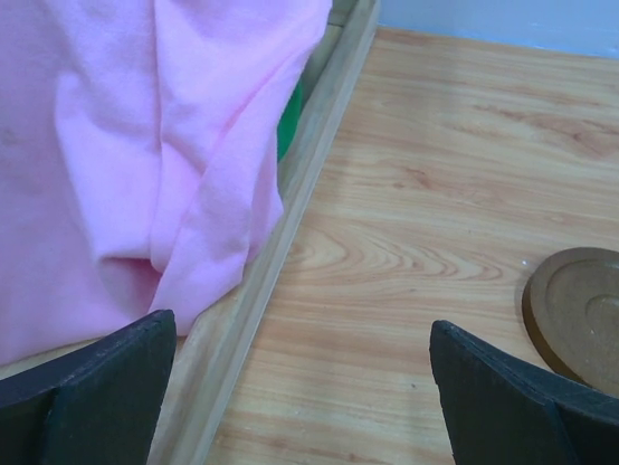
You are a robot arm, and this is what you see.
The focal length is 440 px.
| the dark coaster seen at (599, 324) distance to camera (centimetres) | 25.3 |
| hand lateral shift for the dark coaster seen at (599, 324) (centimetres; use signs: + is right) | +17.2 |
